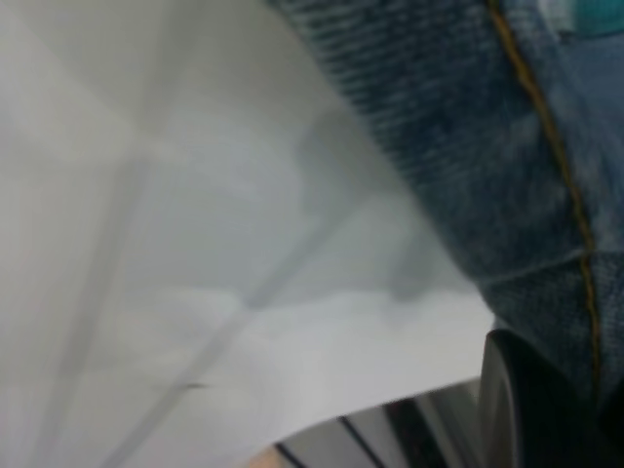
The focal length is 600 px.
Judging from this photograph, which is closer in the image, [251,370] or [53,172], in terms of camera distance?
[53,172]

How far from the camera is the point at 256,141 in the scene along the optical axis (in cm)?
11.0

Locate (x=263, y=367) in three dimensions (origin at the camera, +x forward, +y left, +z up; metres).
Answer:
(0.156, 0.014, -0.033)

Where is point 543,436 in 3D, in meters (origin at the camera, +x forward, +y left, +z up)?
(0.088, -0.033, -0.029)

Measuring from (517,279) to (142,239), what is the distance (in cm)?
7.3

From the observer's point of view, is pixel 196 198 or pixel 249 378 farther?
pixel 249 378

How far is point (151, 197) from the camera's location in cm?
11.2

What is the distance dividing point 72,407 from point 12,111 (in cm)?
7.9

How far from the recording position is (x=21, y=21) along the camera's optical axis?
0.086 metres

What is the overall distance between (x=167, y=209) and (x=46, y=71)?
0.107ft

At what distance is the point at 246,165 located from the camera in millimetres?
112

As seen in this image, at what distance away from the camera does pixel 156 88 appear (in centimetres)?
9.8

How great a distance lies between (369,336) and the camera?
161 millimetres

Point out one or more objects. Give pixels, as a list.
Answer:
- stitched denim hem (506, 176)

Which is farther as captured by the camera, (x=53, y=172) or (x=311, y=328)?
(x=311, y=328)

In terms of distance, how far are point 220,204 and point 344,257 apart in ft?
0.111

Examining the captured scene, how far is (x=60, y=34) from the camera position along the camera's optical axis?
89 millimetres

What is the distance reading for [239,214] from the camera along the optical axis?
120 millimetres
